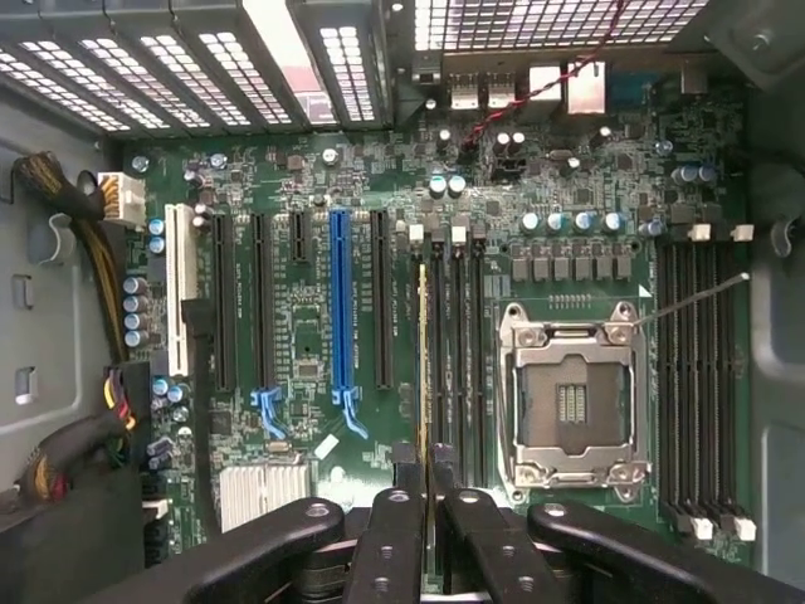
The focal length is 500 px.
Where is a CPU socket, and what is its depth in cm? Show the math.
Location: (574, 378)
Opposite edges: (570, 322), (574, 486)
Size in the image = √((574 − 570)² + (486 − 322)²) = 164 px
Real size ≈ 8.3 cm
Distance = focal length × real size / size in the image = 500 × 8.3 / 164 = 25.3 cm
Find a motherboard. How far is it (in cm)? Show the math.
Location: (466, 258)
Opposite edges: (131, 330), (746, 322)
Size in the image = √((746 − 131)² + (330 − 322)²) = 615 px
Real size ≈ 31.6 cm
Distance = focal length × real size / size in the image = 500 × 31.6 / 615 = 25.7 cm
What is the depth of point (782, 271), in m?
0.232
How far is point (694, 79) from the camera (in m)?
0.229
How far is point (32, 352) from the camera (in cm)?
20.7
